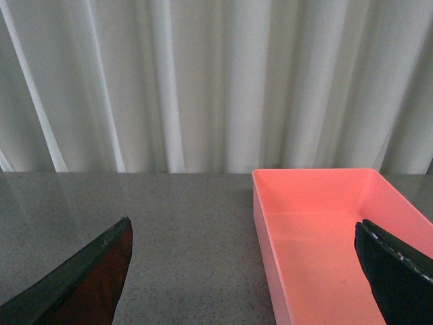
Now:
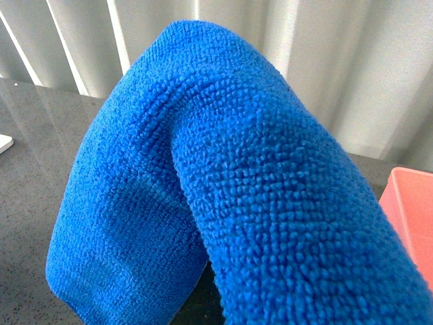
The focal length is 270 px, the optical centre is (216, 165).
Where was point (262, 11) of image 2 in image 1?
[153, 85]
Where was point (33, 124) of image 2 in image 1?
out of view
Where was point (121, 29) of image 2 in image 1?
[42, 107]
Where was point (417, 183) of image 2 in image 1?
[268, 177]
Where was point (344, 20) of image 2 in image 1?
[208, 86]
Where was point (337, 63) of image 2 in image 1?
[213, 113]
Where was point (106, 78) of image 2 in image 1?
[28, 149]
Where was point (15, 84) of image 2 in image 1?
out of view
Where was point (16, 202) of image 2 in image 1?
out of view
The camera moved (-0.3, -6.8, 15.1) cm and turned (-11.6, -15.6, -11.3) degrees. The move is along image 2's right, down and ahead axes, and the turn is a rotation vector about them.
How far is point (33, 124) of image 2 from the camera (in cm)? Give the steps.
Same point in image 1: out of view, so can't triangulate
Depth ≈ 59.2 cm
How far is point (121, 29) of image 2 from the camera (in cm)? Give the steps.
Same point in image 1: (42, 107)
Lens distortion: small
With the camera's turn undone = (42, 107) rotated by (11.6, 15.6, 11.3) degrees = (142, 32)
Parallax in x = 142 - 121 = 21 px
Pixels from centre = 142 - 216 = -74 px
Depth = (focal length · move right - pixels from centre · move ahead) / parallax = (270 · (-0.3) - (-74) · 15.1) / 21 = (-81 - (-1117.4)) / 21 = 1036.4 / 21 = 49.4 cm
